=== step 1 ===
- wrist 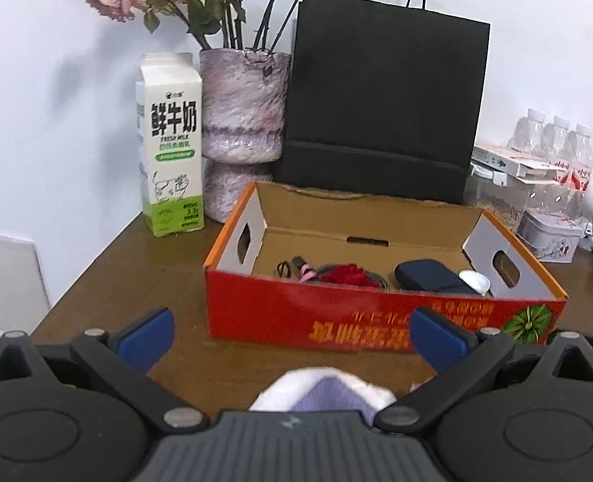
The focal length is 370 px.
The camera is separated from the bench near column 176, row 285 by 0.37 m.
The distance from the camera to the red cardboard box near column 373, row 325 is 0.29 m.
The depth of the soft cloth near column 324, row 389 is 0.24 m.
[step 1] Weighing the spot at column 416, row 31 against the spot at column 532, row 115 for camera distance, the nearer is the spot at column 416, row 31.
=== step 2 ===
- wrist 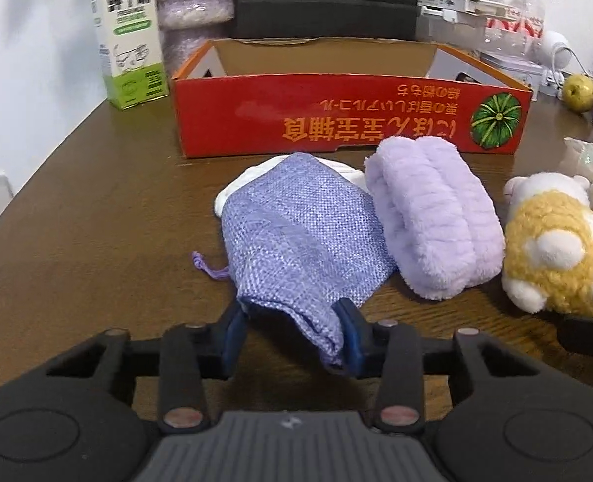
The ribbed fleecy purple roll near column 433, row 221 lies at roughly 0.17 m from the camera.
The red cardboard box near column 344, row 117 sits 0.29 m from the camera.
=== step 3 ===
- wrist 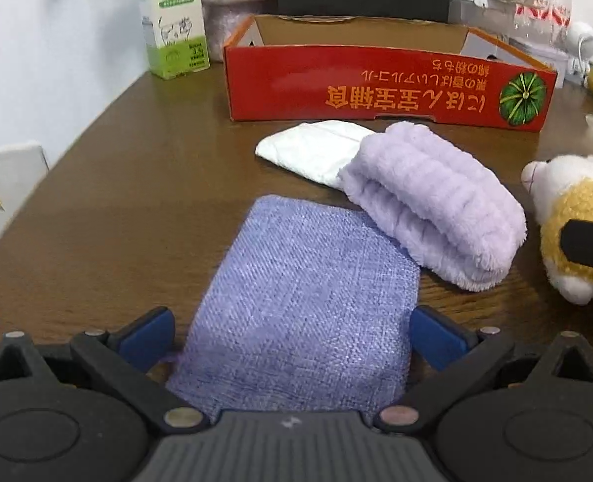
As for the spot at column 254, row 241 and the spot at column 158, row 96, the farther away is the spot at column 158, row 96.
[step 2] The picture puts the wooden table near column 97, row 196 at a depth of 0.26 m.
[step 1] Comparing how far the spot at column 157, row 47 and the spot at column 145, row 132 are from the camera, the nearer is the spot at column 145, row 132.
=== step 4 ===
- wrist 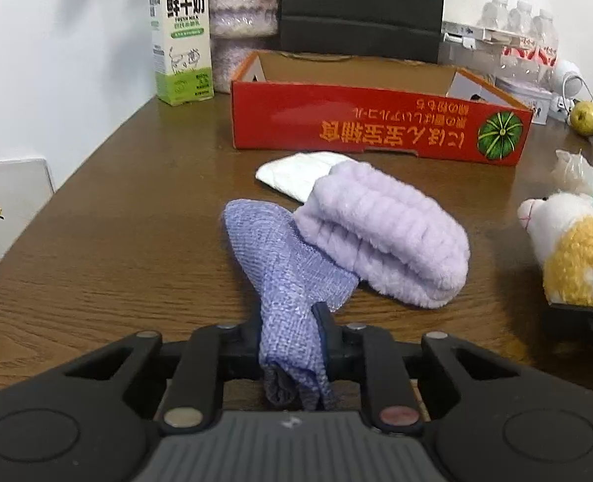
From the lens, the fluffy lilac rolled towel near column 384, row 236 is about 0.18 m away.
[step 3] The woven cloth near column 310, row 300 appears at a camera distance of 0.16 m.
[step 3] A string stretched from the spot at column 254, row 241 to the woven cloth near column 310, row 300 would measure 0.04 m.
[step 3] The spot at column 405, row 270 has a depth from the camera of 0.18 m.
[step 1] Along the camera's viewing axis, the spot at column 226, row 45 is 0.41 m out.
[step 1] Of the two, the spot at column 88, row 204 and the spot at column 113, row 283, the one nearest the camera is the spot at column 113, row 283.
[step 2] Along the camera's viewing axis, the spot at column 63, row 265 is 0.20 m out.
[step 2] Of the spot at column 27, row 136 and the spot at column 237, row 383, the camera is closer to the spot at column 237, row 383.
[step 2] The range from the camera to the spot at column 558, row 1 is 0.49 m.
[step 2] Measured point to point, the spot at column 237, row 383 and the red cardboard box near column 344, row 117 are 0.22 m apart.
